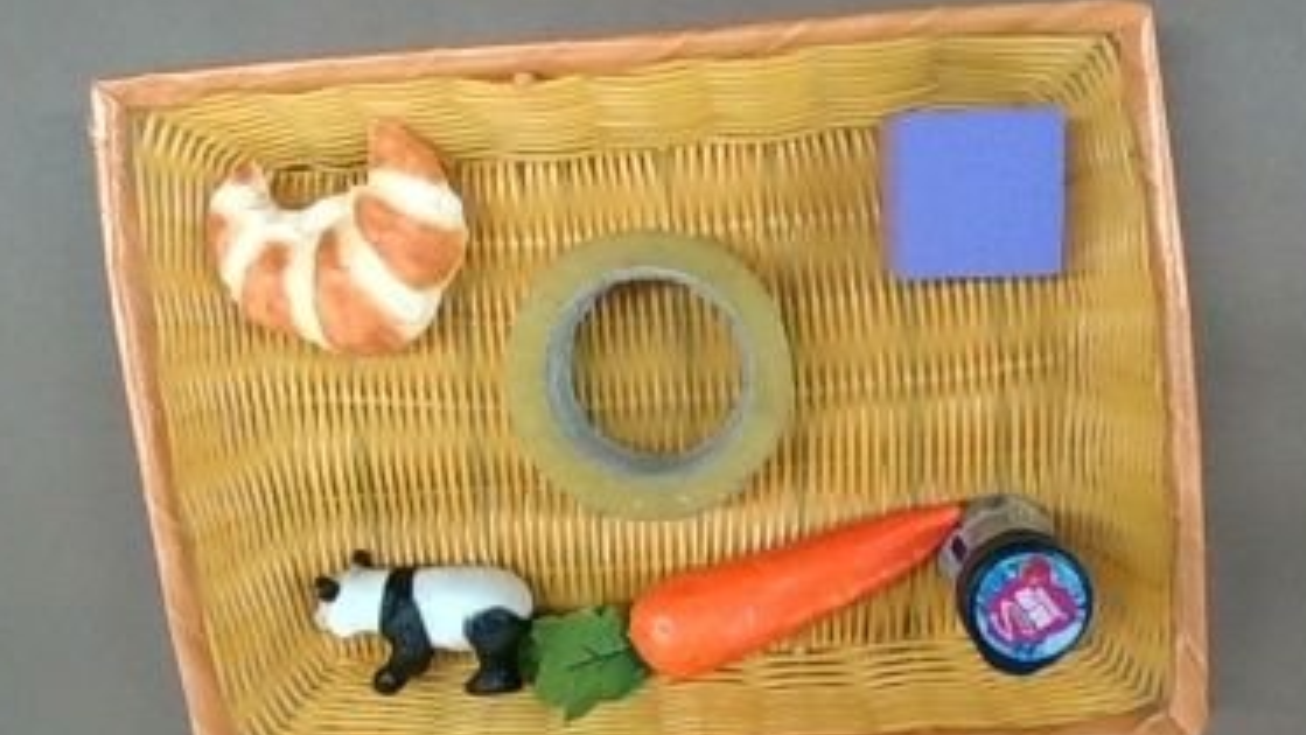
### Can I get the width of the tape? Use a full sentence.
The real width of the tape is roughly 11.0 cm.

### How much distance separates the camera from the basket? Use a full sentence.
Seen from the camera, the basket lies at a depth of 57.0 cm.

